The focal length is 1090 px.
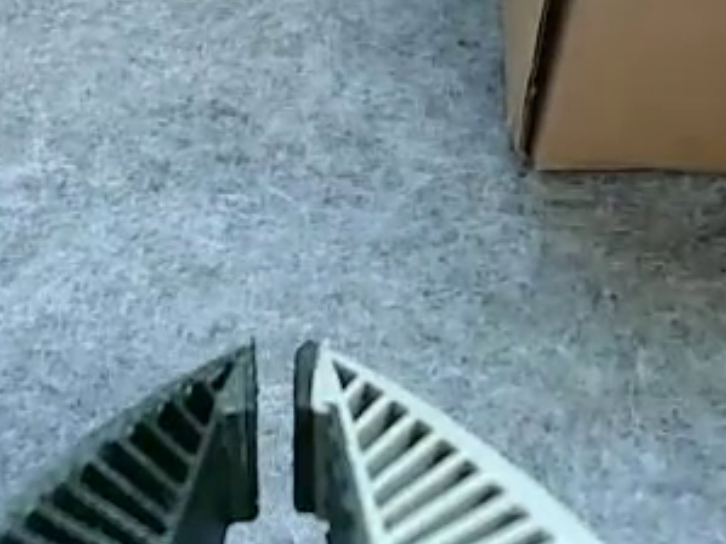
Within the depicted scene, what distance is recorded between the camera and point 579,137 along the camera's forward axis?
0.191 metres

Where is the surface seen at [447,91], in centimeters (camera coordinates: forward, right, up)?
(21.4, 1.7, 3.6)

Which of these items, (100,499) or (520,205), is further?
(520,205)

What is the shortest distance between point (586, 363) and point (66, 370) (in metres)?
0.087

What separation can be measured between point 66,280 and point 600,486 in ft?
0.318

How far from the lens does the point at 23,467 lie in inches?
6.97

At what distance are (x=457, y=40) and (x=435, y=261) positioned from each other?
0.052 m

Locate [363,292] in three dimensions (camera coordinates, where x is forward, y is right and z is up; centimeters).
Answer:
(19.1, 0.0, -0.4)

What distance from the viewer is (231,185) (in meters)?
0.204

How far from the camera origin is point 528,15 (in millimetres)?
182

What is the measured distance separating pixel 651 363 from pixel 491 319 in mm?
27

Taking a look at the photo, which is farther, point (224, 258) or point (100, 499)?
point (224, 258)

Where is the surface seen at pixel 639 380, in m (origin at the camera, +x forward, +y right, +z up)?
(0.185, 0.046, -0.018)

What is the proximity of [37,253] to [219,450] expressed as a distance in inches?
3.61

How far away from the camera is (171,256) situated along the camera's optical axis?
0.195 meters

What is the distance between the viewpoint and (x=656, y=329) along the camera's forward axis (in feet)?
0.619

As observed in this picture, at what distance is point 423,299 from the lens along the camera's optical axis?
19.1cm

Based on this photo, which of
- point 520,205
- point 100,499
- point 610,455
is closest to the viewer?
point 100,499

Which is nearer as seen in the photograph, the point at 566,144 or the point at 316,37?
the point at 566,144

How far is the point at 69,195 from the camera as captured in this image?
0.668 ft

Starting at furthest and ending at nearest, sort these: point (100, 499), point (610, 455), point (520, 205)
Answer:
1. point (520, 205)
2. point (610, 455)
3. point (100, 499)

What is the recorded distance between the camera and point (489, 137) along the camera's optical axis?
0.210m

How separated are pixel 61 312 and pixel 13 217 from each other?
0.024m
